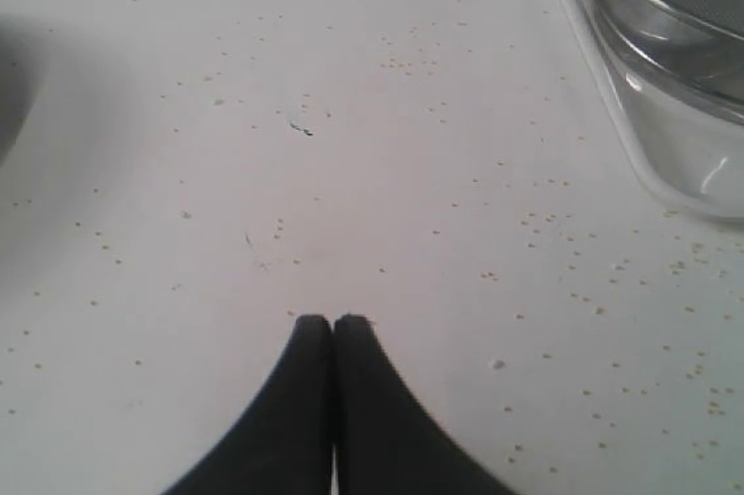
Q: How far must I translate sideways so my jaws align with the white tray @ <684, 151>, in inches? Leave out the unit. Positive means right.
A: 6.5
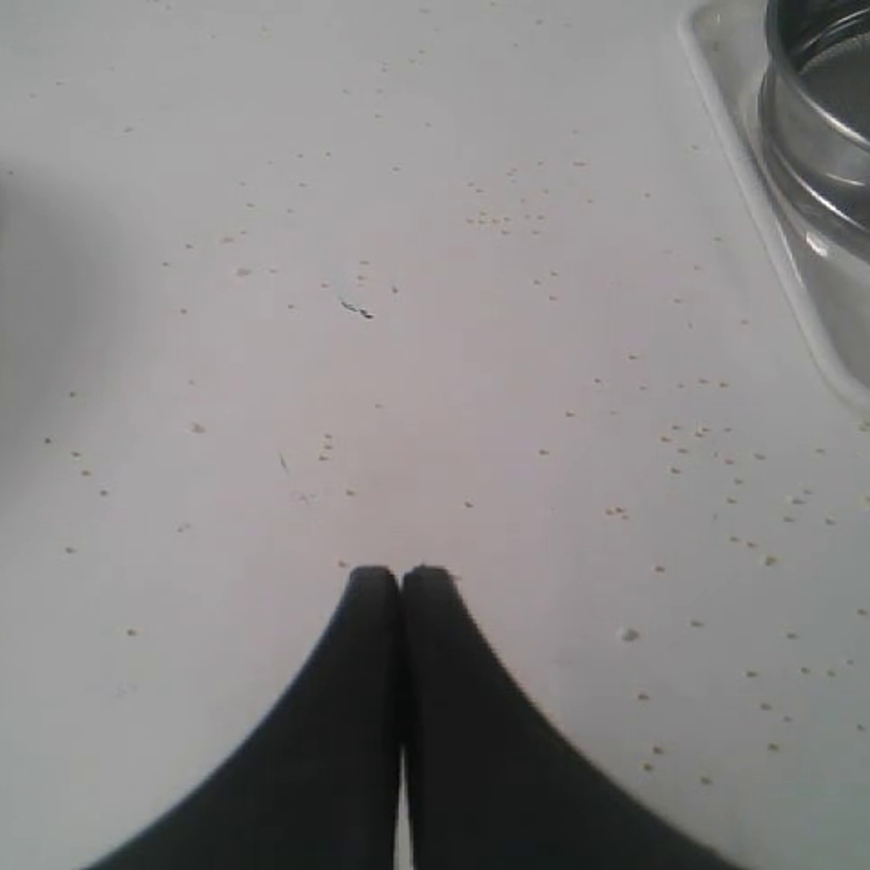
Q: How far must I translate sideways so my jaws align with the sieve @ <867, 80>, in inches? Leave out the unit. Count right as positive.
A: 8.0
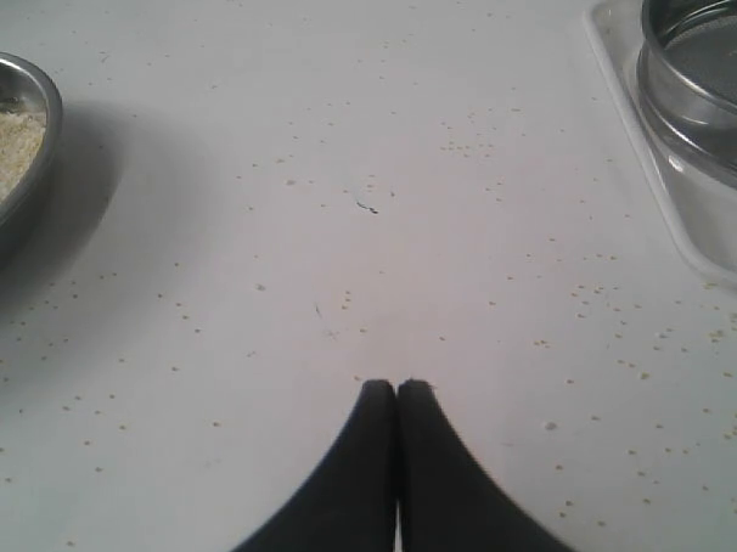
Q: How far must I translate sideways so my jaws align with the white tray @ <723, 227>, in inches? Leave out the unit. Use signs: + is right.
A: 6.5
